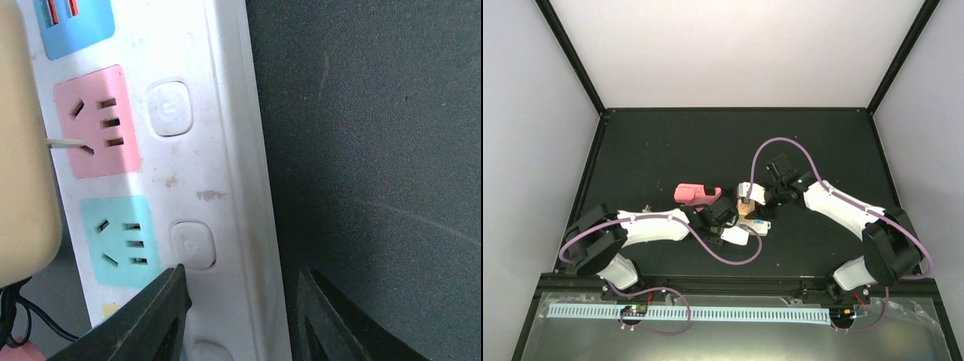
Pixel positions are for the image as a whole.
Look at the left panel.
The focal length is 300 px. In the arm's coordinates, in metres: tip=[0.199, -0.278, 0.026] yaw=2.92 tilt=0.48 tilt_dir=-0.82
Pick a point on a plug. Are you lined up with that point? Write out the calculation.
Plug: at (18, 165)
Spot straight below the gripper: (243, 284)
Gap right in the picture ≈ -0.027 m
Gap up in the picture ≈ 0.042 m
Picture right, in the arm's axes = (cos(yaw), sin(yaw)) = (cos(2.92), sin(2.92)) = (-0.976, 0.220)
Picture up, in the arm's axes = (-sin(yaw), cos(yaw)) = (-0.220, -0.976)
Move = gap right × picture right + gap up × picture up = -0.027 × (-0.976, 0.220) + 0.042 × (-0.220, -0.976) = (0.017, -0.047) m
Goal = tip + move = (0.199, -0.278) + (0.017, -0.047) = (0.216, -0.325) m
Distance to move = √(0.017² + (-0.047)²) = 0.050 m
Lined up (within 0.02 m)? 0.050 ≥ 0.02, so no
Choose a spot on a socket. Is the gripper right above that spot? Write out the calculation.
Socket: at (225, 165)
Spot straight below the gripper: (243, 284)
Gap right in the picture ≈ -0.002 m
Gap up in the picture ≈ 0.040 m
Picture right, in the arm's axes = (cos(yaw), sin(yaw)) = (cos(2.92), sin(2.92)) = (-0.976, 0.220)
Picture up, in the arm's axes = (-sin(yaw), cos(yaw)) = (-0.220, -0.976)
Move = gap right × picture right + gap up × picture up = -0.002 × (-0.976, 0.220) + 0.040 × (-0.220, -0.976) = (-0.007, -0.039) m
Goal = tip + move = (0.199, -0.278) + (-0.007, -0.039) = (0.192, -0.317) m
Distance to move = √((-0.007)² + (-0.039)²) = 0.040 m
Lined up (within 0.02 m)? 0.040 ≥ 0.02, so no
